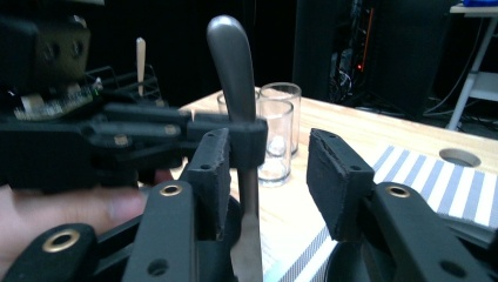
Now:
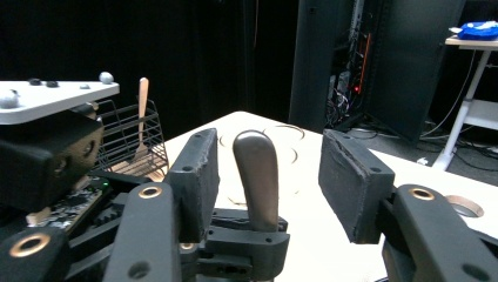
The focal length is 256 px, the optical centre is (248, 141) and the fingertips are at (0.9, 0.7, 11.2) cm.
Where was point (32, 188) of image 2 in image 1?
[22, 62]
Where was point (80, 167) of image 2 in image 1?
[70, 68]
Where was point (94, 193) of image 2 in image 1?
[85, 95]
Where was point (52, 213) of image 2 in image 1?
[45, 104]
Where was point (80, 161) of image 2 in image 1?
[69, 60]
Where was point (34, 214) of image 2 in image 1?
[28, 99]
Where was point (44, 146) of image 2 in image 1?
[31, 18]
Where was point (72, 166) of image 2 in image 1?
[61, 60]
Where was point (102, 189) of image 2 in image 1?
[93, 95]
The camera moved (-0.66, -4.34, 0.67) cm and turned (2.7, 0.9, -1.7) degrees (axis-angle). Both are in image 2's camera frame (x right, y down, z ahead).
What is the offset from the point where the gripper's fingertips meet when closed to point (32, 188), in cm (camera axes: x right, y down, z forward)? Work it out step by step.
In image 1: (22, 62)
Lens distortion: small
Corrected for the turn = (22, 62) rotated by (-2.7, -0.9, 1.7) degrees = (20, 67)
Disparity in y = 67 − 188 = -121 px
Pixels from centre = 67 − 141 = -74 px
Depth = (focal length × move down − pixels from centre × move ahead) / disparity = (256 × (-4.34) − (-74) × 0.67) / (-121) = (-1111.04 − (-49.58)) / (-121) = -1061.46 / (-121) = 8.8 cm
Right of the camera = (x − centre x) × depth / focal length = (32 − 248) × 8.8 / 256 = -7.4 cm
Down from the camera = (y − centre y) × depth / focal length = (188 − 141) × 8.8 / 256 = 1.6 cm
Offset = (right, down, depth) − fingertips = (-7.4, 1.6, 8.8) − (0.9, 0.7, 11.2) = (-8.3, 0.9, -2.4) cm
Between the fingers? no
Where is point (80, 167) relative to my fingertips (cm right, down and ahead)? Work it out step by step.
In image 1: (70, 68)
Lens distortion: small
Corrected for the turn = (70, 68) rotated by (-2.7, -0.9, 1.7) degrees = (68, 75)
Disparity in y = 75 − 167 = -92 px
Pixels from centre = 75 − 141 = -66 px
Depth = (focal length × move down − pixels from centre × move ahead) / disparity = (256 × (-4.34) − (-66) × 0.67) / (-92) = (-1111.04 − (-44.22)) / (-92) = -1066.82 / (-92) = 11.6 cm
Right of the camera = (x − centre x) × depth / focal length = (80 − 248) × 11.6 / 256 = -7.6 cm
Down from the camera = (y − centre y) × depth / focal length = (167 − 141) × 11.6 / 256 = 1.2 cm
Offset = (right, down, depth) − fingertips = (-7.6, 1.2, 11.6) − (0.9, 0.7, 11.2) = (-8.5, 0.5, 0.4) cm
Between the fingers? no
